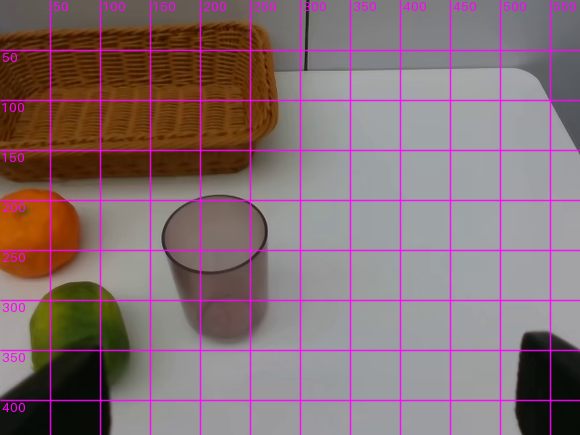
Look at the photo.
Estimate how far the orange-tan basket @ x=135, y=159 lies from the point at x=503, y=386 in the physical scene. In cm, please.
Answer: The distance is about 35.8 centimetres.
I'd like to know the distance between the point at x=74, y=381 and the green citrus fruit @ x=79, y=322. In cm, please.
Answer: Approximately 28.7 centimetres.
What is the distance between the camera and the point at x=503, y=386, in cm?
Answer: It's about 40.0 centimetres away.
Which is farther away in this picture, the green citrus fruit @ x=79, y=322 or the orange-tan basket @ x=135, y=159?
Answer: The orange-tan basket is the more distant one.
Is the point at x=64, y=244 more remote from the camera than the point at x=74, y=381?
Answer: yes
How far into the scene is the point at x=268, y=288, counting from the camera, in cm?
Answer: It's roughly 46.1 centimetres from the lens.
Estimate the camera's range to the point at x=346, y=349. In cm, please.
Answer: Roughly 42.0 centimetres from the viewpoint.
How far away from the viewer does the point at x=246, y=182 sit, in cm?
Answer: 55.4 centimetres from the camera.
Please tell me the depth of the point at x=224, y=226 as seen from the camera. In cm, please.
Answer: Looks like 40.3 centimetres.
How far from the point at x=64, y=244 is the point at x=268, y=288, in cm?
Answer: Around 16.6 centimetres.
